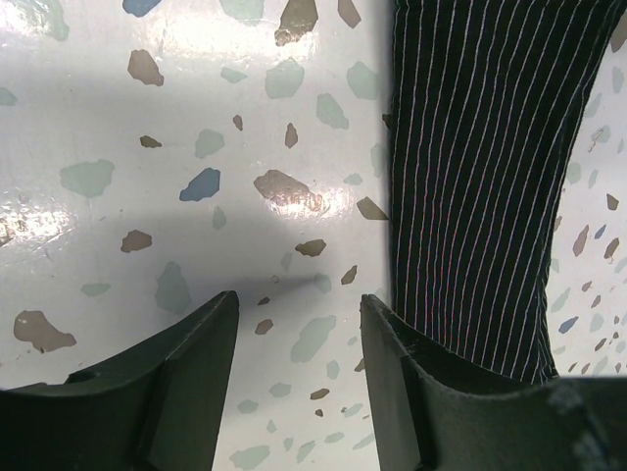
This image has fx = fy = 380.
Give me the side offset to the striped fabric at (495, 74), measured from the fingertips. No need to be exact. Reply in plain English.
Best guess: 86 mm right.

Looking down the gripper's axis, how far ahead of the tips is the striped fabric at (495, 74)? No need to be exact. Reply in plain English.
83 mm ahead.

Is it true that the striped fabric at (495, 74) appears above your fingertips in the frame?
Yes.

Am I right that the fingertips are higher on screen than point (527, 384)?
Yes.

